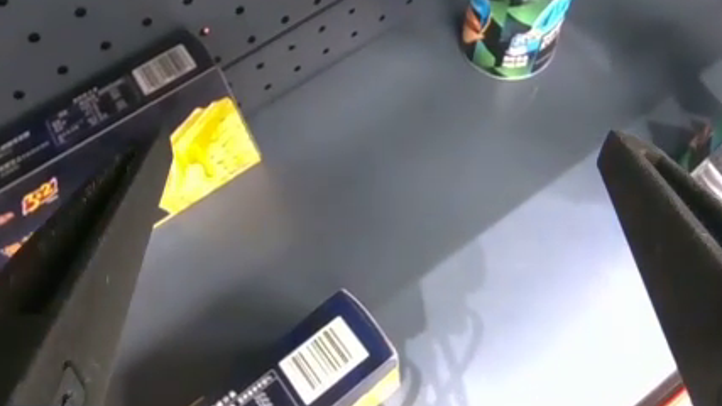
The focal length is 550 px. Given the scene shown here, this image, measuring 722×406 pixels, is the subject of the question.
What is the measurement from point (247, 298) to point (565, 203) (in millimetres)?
207

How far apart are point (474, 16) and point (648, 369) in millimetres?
233

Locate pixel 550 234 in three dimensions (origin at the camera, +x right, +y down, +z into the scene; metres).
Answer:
(0.117, 0.019, 0.348)

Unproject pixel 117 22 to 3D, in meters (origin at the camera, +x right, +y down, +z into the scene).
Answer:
(-0.126, -0.093, 0.280)

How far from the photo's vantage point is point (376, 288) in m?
0.341

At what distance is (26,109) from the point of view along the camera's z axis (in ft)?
0.940

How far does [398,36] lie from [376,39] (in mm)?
17

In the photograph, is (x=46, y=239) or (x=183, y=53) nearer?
(x=46, y=239)

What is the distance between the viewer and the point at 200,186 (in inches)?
14.33

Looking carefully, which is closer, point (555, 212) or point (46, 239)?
point (46, 239)

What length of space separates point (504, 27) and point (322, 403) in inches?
9.94

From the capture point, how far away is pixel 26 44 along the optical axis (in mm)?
259

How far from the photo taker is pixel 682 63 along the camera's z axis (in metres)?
0.391

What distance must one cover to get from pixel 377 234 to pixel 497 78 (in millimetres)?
145

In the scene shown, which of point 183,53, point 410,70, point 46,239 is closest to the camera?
point 46,239

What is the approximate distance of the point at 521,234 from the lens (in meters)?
0.349

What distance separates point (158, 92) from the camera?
284 millimetres

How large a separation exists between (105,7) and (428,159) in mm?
214

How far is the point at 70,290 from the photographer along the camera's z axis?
0.078 m

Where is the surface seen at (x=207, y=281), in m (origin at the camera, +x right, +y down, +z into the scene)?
(-0.096, 0.049, 0.350)

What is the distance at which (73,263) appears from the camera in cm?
8.4

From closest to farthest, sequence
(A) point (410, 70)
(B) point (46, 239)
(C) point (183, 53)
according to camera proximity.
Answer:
(B) point (46, 239)
(C) point (183, 53)
(A) point (410, 70)

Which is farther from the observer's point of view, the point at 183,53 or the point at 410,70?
the point at 410,70
